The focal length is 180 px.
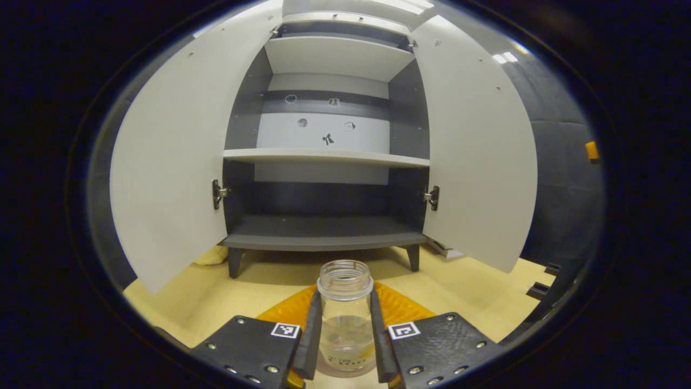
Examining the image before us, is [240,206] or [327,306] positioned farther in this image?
[240,206]

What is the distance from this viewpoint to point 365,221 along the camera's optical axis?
524 mm

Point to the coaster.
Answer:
[345, 371]

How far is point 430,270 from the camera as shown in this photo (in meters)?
0.432

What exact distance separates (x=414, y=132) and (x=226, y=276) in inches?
27.75

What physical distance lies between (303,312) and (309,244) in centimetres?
27.0

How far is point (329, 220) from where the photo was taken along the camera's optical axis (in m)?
0.524

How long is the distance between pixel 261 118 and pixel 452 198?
26.34 inches

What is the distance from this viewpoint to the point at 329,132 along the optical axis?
1.965 feet

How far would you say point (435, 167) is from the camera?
1.184 feet

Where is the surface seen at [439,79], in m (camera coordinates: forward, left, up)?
(0.282, -0.232, 0.328)

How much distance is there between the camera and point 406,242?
0.381 metres

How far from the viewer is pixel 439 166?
344mm

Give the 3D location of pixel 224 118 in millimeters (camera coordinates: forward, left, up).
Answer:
(255, 247, 181)

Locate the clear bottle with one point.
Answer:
(345, 319)

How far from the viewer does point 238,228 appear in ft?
1.234

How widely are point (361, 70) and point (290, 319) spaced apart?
797 mm

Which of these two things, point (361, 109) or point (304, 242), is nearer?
point (304, 242)

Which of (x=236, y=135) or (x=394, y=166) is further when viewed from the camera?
(x=394, y=166)
